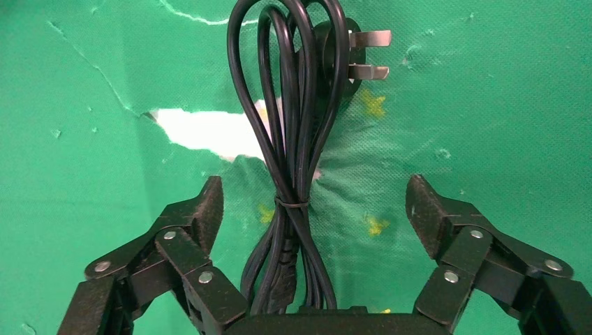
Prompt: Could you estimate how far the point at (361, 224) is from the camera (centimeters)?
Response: about 19 centimeters

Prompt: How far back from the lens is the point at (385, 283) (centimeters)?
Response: about 20 centimeters

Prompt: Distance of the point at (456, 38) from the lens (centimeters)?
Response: about 16 centimeters

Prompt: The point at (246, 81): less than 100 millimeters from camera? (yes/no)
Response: no

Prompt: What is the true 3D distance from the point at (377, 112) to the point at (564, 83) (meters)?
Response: about 0.10 meters

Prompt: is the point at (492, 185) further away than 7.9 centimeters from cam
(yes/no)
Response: yes

